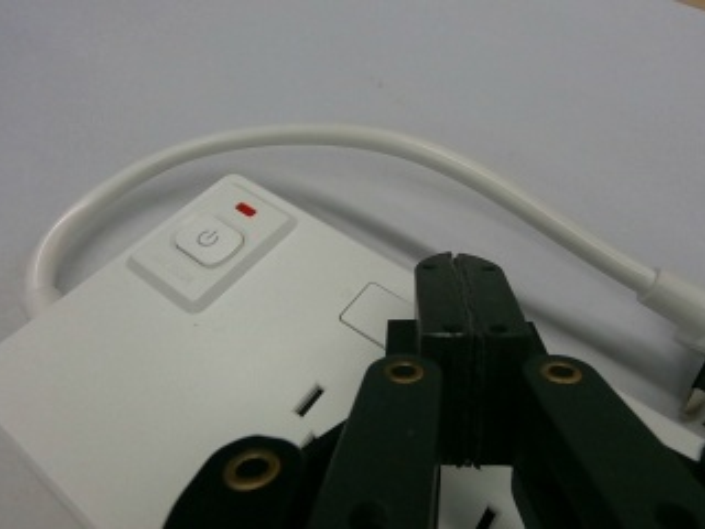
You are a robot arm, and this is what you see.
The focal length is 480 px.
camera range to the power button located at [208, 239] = 13 centimeters
